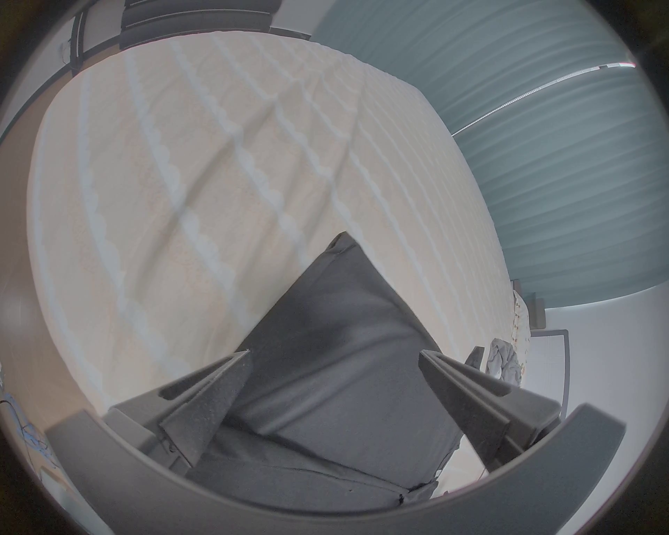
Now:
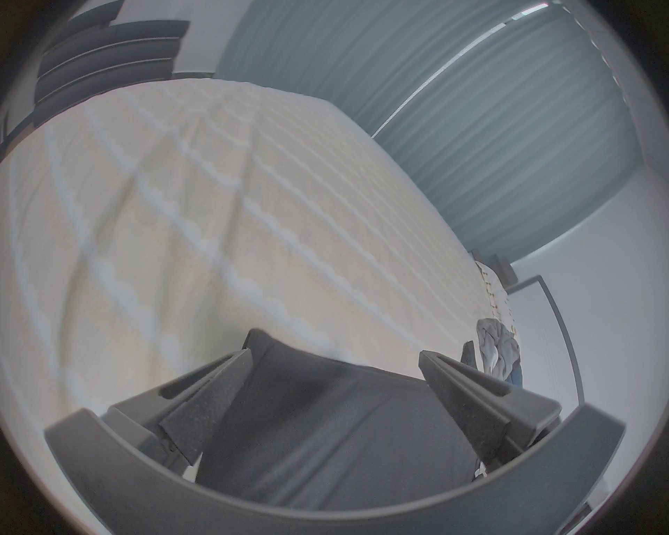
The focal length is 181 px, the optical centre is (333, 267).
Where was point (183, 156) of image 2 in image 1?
[307, 104]
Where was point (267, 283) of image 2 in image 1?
[356, 212]
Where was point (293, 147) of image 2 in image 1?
[387, 124]
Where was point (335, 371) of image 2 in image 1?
[385, 289]
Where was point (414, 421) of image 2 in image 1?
[420, 371]
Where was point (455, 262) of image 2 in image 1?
[494, 277]
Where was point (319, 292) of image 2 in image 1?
[386, 234]
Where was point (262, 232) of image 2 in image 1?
[358, 178]
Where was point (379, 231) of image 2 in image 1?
[438, 216]
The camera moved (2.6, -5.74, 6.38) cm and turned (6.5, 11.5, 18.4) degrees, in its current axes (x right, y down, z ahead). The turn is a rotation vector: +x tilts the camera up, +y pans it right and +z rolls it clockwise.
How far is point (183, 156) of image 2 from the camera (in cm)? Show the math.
In image 1: (307, 104)
Lens distortion: too large to triangulate
Estimated depth ≈ 15.5 cm
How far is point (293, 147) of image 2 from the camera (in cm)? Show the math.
In image 1: (387, 124)
Lens distortion: too large to triangulate
Estimated depth ≈ 30.4 cm
